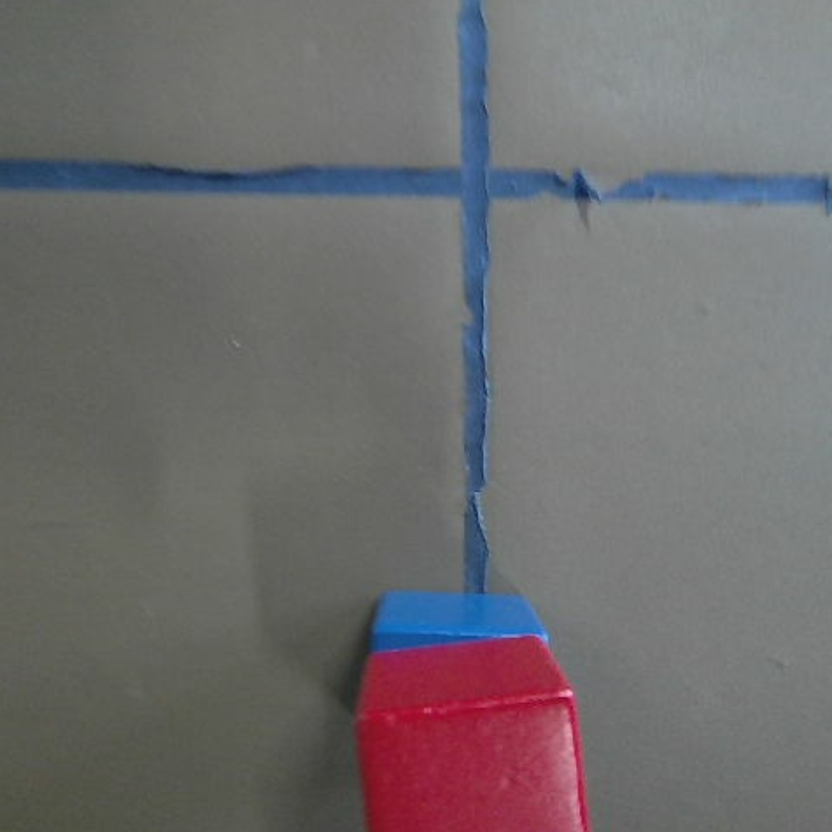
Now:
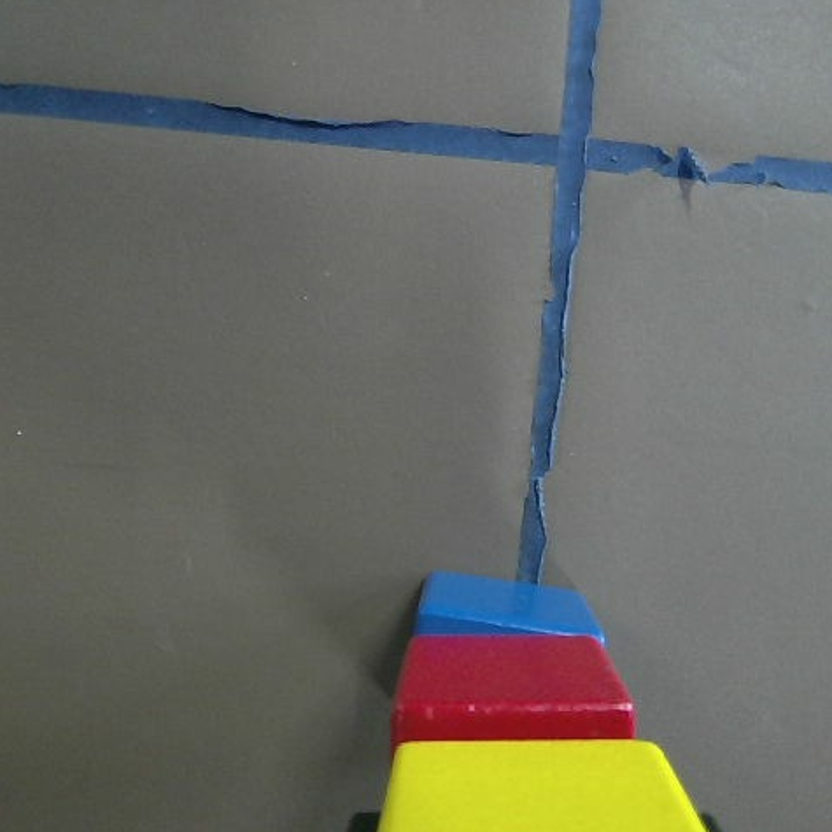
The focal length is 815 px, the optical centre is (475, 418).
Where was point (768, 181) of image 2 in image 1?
[657, 195]
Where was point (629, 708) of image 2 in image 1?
[570, 694]
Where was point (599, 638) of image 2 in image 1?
[543, 636]
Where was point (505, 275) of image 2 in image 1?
[423, 305]
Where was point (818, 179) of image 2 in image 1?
[704, 190]
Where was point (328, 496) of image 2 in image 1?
[274, 531]
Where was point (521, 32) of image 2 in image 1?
[415, 75]
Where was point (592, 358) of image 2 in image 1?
[513, 374]
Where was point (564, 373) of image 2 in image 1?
[488, 392]
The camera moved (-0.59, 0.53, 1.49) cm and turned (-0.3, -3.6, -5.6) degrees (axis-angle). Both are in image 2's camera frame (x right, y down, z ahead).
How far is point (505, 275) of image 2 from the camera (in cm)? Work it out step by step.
In image 1: (423, 305)
Lens distortion: small
Without the rotation = (423, 305) rotated by (0.3, 3.6, 5.6) degrees = (486, 299)
Parallax in y = 299 - 275 = 24 px
Pixels from centre = 299 - 418 = -119 px
Depth = (focal length × move down - pixels from centre × move ahead) / parallax = (815 × 0.53 - (-119) × 1.49) / 24 = (431.95 - (-177.31)) / 24 = 609.26 / 24 = 25.4 cm
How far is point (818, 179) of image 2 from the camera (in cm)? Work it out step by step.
In image 1: (704, 190)
Lens distortion: small
Without the rotation = (704, 190) rotated by (0.3, 3.6, 5.6) degrees = (783, 207)
Parallax in x = 783 - 818 = -35 px
Pixels from centre = 783 - 475 = 308 px
Depth = (focal length × move right - pixels from centre × move ahead) / parallax = (815 × (-0.59) - 308 × 1.49) / (-35) = (-480.85 - 458.92) / (-35) = -939.77 / (-35) = 26.9 cm
